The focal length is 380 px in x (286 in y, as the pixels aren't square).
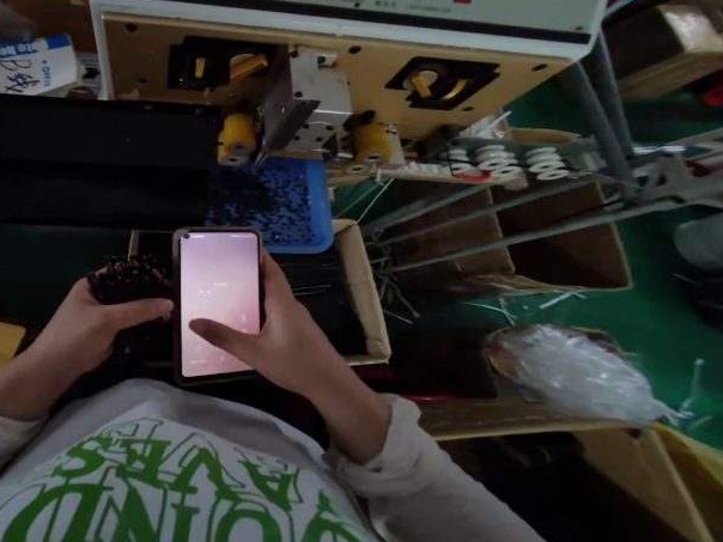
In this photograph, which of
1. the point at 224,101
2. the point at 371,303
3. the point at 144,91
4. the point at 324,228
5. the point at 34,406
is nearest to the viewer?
the point at 34,406

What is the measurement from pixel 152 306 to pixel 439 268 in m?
1.230

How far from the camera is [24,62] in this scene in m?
0.362

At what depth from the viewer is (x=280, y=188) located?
564 millimetres

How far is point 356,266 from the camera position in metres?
0.785

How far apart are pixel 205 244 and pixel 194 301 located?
6.1cm

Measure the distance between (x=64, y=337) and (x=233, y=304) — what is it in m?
0.135

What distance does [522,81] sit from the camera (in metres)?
0.440

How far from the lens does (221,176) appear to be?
0.521 metres

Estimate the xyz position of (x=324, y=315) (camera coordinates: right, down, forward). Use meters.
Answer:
(-0.070, 0.115, 0.800)

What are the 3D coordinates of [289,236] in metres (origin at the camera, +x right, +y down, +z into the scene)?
(-0.094, -0.062, 0.561)

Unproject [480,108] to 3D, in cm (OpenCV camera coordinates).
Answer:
(12.8, -24.1, 48.2)

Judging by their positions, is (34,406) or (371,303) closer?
(34,406)

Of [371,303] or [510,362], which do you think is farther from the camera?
[510,362]

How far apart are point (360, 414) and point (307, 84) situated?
32.5cm

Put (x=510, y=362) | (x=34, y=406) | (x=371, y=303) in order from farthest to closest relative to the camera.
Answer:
(x=510, y=362), (x=371, y=303), (x=34, y=406)

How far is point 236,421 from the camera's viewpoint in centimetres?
29.6

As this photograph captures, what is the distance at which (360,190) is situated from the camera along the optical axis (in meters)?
1.287

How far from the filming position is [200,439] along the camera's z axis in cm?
22.2

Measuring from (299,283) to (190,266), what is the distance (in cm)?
50.1

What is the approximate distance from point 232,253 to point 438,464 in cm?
22.3

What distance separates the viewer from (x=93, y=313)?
0.748ft
